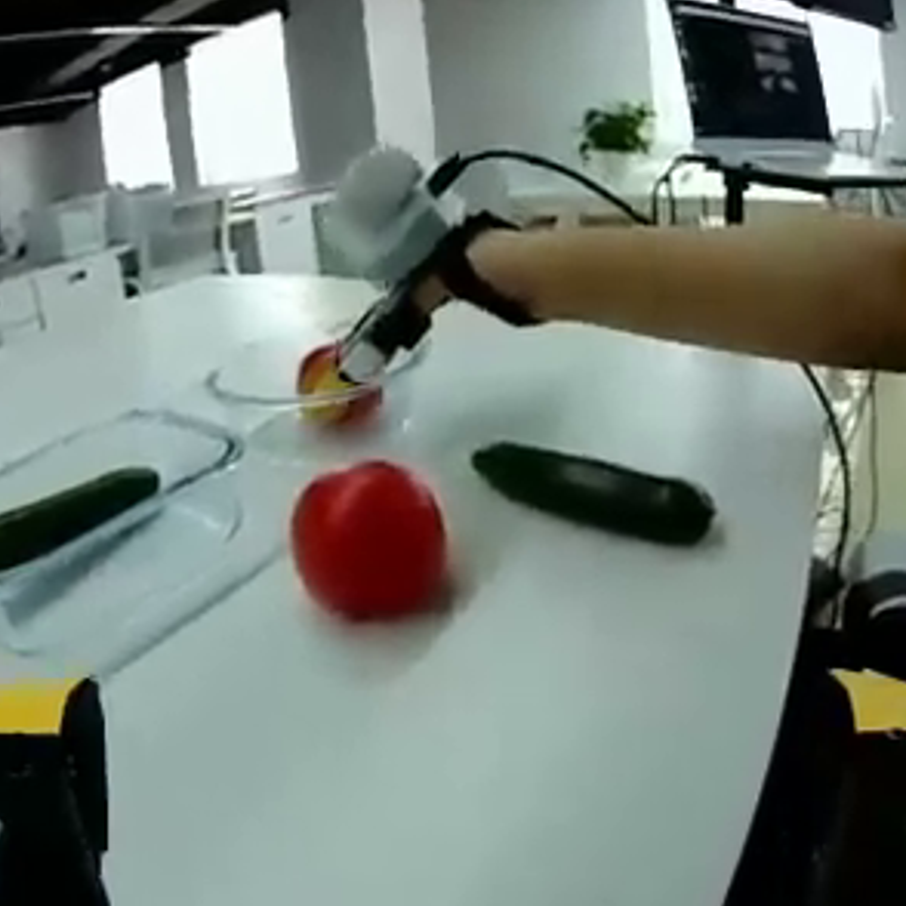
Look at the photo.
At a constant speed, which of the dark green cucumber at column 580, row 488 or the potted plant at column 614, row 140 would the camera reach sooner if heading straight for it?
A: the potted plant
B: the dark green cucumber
B
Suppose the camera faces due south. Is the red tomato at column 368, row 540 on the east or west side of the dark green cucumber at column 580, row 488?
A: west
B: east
B
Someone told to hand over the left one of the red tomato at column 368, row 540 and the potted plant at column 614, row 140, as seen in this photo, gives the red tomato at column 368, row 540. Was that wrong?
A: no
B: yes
A
